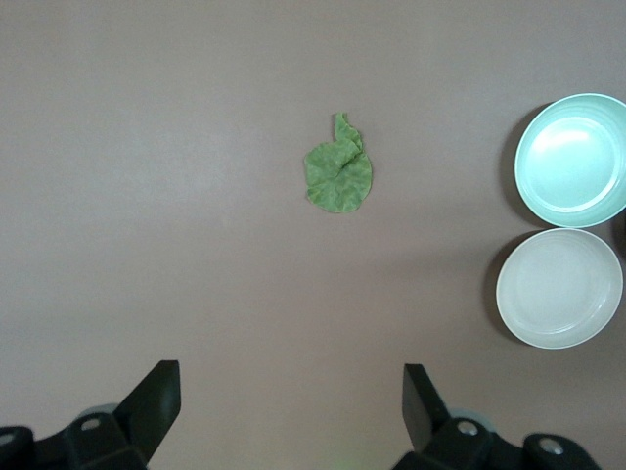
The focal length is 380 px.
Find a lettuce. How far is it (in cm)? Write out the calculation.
Pixel: (339, 174)
Edges: (316, 204), (361, 140)
Size in the image = sqrt((361 - 316)^2 + (204 - 140)^2) = 78 px
True size ≈ 12.0 cm
Distance from the camera = focal length * true size / size in the image = 380 * 12.0 / 78 = 58.5 cm
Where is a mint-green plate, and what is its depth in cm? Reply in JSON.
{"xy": [571, 161], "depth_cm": 58.0}
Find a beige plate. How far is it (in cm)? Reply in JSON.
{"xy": [558, 289], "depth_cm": 61.3}
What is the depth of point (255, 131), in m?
0.586
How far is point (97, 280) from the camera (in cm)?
62.6
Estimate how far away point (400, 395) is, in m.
0.650
